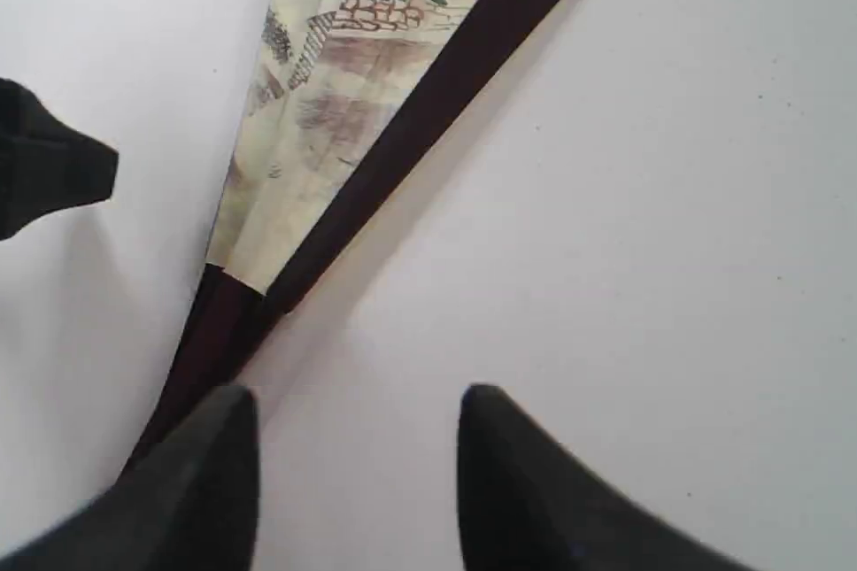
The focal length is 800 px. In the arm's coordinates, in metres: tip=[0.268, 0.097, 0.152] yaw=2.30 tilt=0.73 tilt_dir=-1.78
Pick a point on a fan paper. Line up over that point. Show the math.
Fan paper: pixel (319, 126)
Where the gripper would land: (584, 442)
Gap right in the image ~ -0.095 m
Gap up in the image ~ 0.123 m
Image right, in the arm's axes = (cos(yaw), sin(yaw)) = (cos(2.30), sin(2.30)) = (-0.666, 0.746)
Image up, in the arm's axes = (-sin(yaw), cos(yaw)) = (-0.746, -0.666)
Move = gap right * image right + gap up * image up = -0.095 * (-0.666, 0.746) + 0.123 * (-0.746, -0.666) = (-0.028, -0.153) m
Target = tip + move = (0.268, 0.097) + (-0.028, -0.153) = (0.240, -0.056) m
Distance to move = sqrt((-0.028)**2 + (-0.153)**2) = 0.156 m
Lined up to begin with (within 0.02 m)? 0.156 >= 0.02, so no
